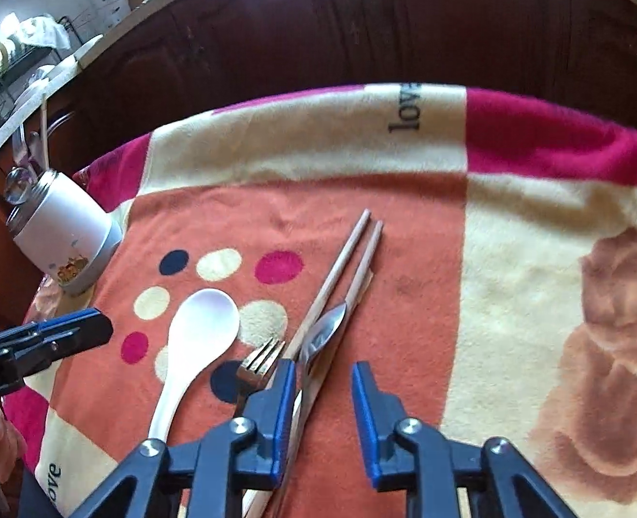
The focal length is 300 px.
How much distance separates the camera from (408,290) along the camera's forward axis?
17.0 cm

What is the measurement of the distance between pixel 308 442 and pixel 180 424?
8.7 cm

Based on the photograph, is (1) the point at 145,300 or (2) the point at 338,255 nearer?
(2) the point at 338,255

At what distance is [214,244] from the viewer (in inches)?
9.23

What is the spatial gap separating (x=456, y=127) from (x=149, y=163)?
12.90 inches

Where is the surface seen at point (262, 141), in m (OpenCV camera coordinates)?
(-0.051, -0.109, 0.257)

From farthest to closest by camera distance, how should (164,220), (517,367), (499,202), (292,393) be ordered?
(164,220) > (499,202) > (517,367) > (292,393)

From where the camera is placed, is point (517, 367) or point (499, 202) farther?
point (499, 202)

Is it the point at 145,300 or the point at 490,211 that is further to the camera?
the point at 145,300

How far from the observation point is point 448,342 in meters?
0.146

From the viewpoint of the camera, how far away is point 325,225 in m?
0.215

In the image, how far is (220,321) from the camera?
0.185 metres

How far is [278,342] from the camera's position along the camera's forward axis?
0.171m

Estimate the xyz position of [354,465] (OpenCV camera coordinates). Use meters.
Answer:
(0.018, 0.101, 0.121)

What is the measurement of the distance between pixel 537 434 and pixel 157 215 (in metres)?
0.367

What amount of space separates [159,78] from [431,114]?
755 millimetres

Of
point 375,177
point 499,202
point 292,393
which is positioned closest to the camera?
point 292,393

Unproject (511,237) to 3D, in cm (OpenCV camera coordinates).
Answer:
(13.1, -1.8, 17.1)

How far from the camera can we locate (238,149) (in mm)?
266

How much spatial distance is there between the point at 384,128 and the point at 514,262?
14.1cm

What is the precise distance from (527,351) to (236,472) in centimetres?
15.4

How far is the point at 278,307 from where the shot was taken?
185 millimetres

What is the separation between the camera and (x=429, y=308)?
0.526ft
